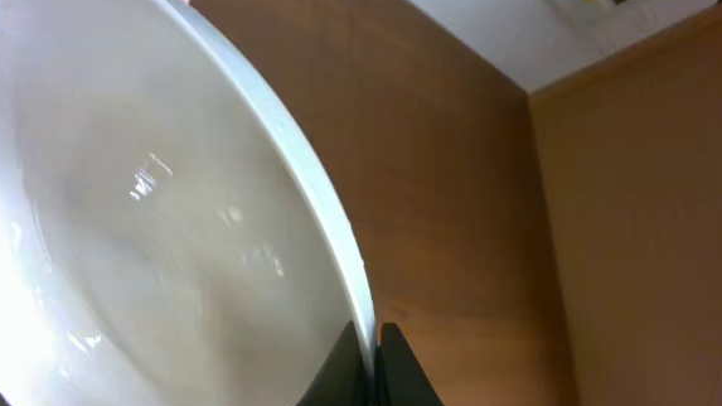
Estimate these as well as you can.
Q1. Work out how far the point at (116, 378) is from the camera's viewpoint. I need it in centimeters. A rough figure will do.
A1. It's about 15cm away.

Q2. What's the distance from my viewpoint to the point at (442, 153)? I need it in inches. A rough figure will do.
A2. The point at (442, 153) sits about 21in away.

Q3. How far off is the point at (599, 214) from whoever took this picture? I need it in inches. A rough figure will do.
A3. It's 24in away.

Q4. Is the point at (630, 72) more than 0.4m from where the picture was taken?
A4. Yep.

